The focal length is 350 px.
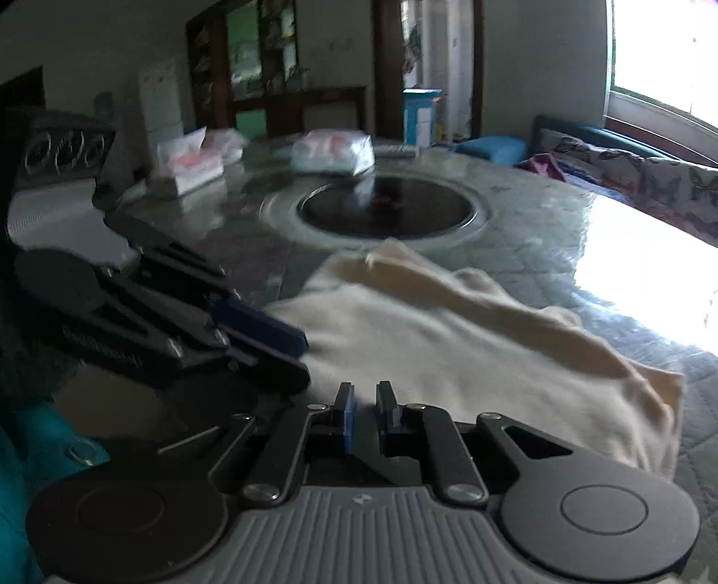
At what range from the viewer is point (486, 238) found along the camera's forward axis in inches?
14.71

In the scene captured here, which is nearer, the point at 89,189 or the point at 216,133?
the point at 89,189

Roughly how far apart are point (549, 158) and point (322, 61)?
2.23 metres

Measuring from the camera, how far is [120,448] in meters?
0.17

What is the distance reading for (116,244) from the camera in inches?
6.12

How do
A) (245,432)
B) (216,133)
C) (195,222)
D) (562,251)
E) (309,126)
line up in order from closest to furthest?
(245,432) → (562,251) → (195,222) → (216,133) → (309,126)

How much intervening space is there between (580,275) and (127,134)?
197.37 inches

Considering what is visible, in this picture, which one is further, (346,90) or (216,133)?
(346,90)

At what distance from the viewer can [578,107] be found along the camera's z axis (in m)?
1.54

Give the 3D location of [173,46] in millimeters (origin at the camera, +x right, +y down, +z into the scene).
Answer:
(-2585, -3460, 3351)

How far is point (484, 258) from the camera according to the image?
13.29 inches

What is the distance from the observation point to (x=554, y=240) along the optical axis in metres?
0.37

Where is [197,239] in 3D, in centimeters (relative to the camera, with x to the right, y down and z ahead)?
(-20.9, -6.9, 40.8)

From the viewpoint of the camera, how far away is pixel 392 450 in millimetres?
92

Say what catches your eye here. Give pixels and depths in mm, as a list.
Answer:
- round dark turntable (386, 210): 456 mm

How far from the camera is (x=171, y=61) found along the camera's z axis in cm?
324.5

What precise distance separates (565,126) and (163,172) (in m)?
2.00

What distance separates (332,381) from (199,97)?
200.03 inches
